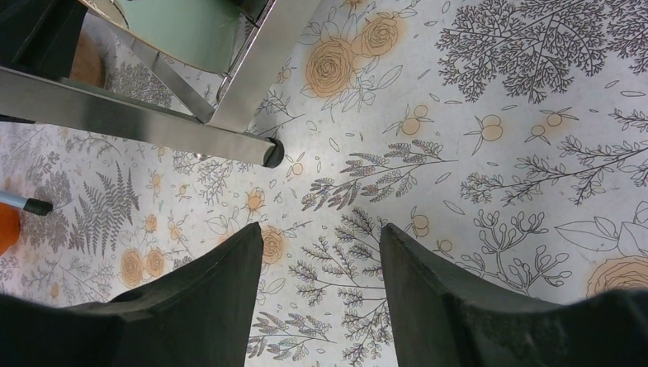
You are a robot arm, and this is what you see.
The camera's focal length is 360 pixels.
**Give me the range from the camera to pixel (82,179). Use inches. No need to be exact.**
17

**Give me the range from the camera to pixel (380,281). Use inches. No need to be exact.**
9

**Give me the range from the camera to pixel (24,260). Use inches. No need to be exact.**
20

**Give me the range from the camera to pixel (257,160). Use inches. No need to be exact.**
11

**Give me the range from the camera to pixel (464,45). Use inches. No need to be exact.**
8

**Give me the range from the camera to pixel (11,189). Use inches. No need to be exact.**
21

